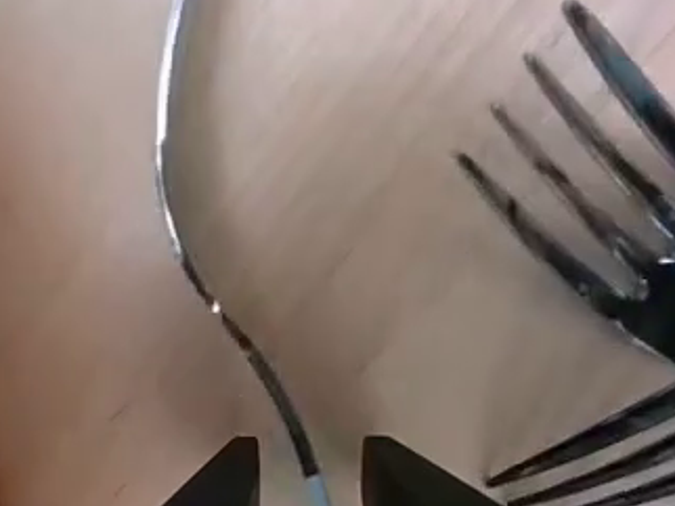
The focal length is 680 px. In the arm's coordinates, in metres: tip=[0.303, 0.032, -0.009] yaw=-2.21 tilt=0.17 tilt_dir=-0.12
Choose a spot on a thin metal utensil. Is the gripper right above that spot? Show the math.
Thin metal utensil: pixel (302, 446)
Where the gripper would land: (307, 454)
Offset right in the image ≈ 0.000 m
Offset up in the image ≈ 0.002 m
Image right, in the arm's axes = (cos(yaw), sin(yaw)) = (cos(-2.21), sin(-2.21)) = (-0.597, -0.803)
Image up, in the arm's axes = (-sin(yaw), cos(yaw)) = (0.803, -0.597)
Move = offset right × image right + offset up × image up = 0.000 × (-0.597, -0.803) + 0.002 × (0.803, -0.597) = (0.002, -0.001) m
Goal = tip + move = (0.303, 0.032) + (0.002, -0.001) = (0.305, 0.031) m
Length of the move = √(0.002² + (-0.001)²) = 0.002 m
Lined up (within 0.02 m)? 0.002 < 0.02, so yes
